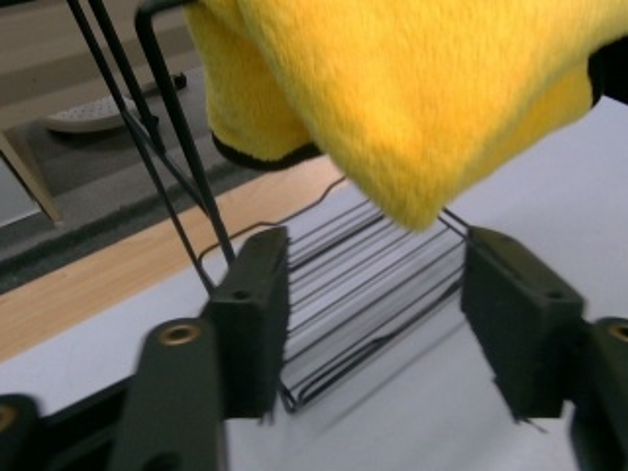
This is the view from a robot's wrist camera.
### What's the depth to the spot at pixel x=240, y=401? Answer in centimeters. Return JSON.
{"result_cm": 7.8}

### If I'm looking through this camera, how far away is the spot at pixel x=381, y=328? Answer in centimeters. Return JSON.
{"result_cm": 33.8}

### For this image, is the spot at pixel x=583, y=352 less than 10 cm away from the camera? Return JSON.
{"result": true}

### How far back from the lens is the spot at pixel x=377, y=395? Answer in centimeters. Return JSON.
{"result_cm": 30.1}

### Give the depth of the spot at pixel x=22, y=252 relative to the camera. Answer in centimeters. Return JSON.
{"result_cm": 129.8}

